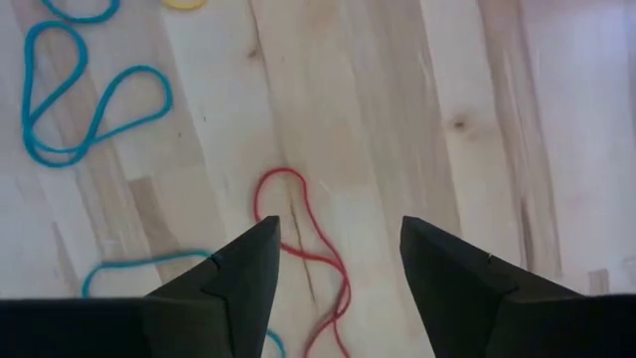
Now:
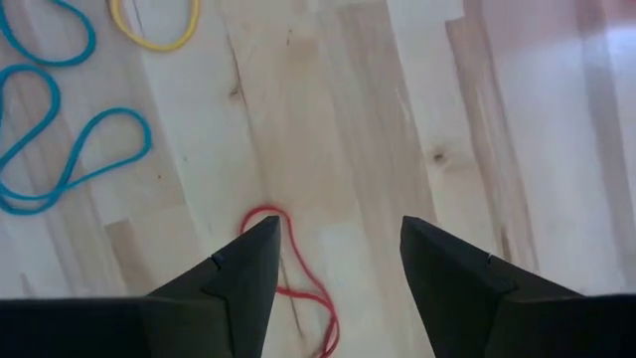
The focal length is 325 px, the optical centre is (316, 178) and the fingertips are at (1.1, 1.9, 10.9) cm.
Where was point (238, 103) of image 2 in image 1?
[257, 66]
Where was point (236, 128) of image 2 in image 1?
[254, 90]
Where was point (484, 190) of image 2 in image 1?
[505, 157]
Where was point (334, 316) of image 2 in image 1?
[346, 280]
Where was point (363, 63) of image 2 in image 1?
[384, 25]
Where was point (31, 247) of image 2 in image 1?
[62, 198]
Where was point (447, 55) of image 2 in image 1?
[474, 16]
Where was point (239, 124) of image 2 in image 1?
[258, 86]
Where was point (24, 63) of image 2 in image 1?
[53, 19]
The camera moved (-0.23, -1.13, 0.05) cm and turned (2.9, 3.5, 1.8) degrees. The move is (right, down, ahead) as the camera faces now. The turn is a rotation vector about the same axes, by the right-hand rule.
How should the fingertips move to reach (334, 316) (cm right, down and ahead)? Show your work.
Same point in image 1: (346, 280)
Lens distortion: small
With the camera's turn undone = (346, 280) rotated by (-2.9, -3.5, -1.8) degrees = (330, 297)
Shift in y = 297 - 316 = -19 px
Pixels from centre = 297 - 178 = 119 px
Depth = (focal length * move down - pixels from centre * move ahead) / shift = (325 * (-1.13) - 119 * 0.05) / (-19) = (-367.25 - 5.95) / (-19) = -373.2 / (-19) = 19.6 cm
Right of the camera = (x - centre x) * depth / focal length = (334 - 316) * 19.6 / 325 = 1.1 cm
Down from the camera = (y - centre y) * depth / focal length = (316 - 178) * 19.6 / 325 = 8.3 cm
Offset = (right, down, depth) - fingertips = (1.1, 8.3, 19.6) - (1.1, 1.9, 10.9) = (0.0, 6.4, 8.7) cm
Would the fingertips close on that exact spot? no
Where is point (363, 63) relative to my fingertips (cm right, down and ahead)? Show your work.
Same point in image 1: (384, 25)
Lens distortion: small
With the camera's turn undone = (384, 25) rotated by (-2.9, -3.5, -1.8) degrees = (358, 44)
Shift in y = 44 - 63 = -19 px
Pixels from centre = 44 - 178 = -134 px
Depth = (focal length * move down - pixels from centre * move ahead) / shift = (325 * (-1.13) - (-134) * 0.05) / (-19) = (-367.25 - (-6.7)) / (-19) = -360.55 / (-19) = 19.0 cm
Right of the camera = (x - centre x) * depth / focal length = (363 - 316) * 19.0 / 325 = 2.7 cm
Down from the camera = (y - centre y) * depth / focal length = (63 - 178) * 19.0 / 325 = -6.7 cm
Offset = (right, down, depth) - fingertips = (2.7, -6.7, 19.0) - (1.1, 1.9, 10.9) = (1.6, -8.6, 8.1) cm
Would the fingertips close on that exact spot? no
